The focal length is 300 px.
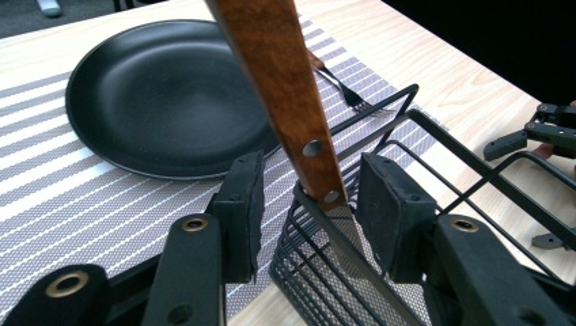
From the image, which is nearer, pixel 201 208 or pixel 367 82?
pixel 201 208

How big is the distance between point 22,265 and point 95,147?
90mm

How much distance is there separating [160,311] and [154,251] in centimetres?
18.5

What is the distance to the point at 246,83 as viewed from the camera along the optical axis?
0.313m

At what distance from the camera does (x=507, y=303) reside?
0.158 feet

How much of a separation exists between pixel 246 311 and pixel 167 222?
0.088m

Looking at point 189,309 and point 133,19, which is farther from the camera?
point 133,19

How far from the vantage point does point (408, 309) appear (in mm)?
76

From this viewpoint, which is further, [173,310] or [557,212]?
[557,212]

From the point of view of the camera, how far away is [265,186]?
256 mm

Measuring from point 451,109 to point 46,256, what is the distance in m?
0.417

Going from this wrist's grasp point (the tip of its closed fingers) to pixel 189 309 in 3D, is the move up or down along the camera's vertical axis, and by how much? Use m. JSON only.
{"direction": "down", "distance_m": 0.017}

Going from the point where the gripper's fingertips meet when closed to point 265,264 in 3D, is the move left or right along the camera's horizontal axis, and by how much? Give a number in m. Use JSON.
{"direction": "left", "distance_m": 0.026}

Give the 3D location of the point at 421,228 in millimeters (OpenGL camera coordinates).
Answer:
(34, -17, -75)

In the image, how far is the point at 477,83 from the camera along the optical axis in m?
0.396

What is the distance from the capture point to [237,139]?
0.271 meters

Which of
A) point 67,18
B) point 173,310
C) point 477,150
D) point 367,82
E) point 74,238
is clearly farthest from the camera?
point 67,18

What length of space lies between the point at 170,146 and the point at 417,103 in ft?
0.921

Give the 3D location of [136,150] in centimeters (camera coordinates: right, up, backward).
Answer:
(-12.5, 1.1, -24.3)

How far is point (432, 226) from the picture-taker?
2.90 inches

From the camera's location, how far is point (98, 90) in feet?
0.886

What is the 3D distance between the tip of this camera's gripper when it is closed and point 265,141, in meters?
0.153

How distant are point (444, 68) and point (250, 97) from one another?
28.2cm

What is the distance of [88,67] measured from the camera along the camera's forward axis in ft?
0.894

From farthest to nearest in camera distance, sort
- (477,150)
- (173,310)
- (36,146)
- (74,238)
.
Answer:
(477,150), (36,146), (74,238), (173,310)

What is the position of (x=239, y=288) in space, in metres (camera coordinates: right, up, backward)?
(-0.034, -0.088, -0.207)

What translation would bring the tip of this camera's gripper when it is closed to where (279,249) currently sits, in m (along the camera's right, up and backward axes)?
(-0.015, -0.048, -0.076)
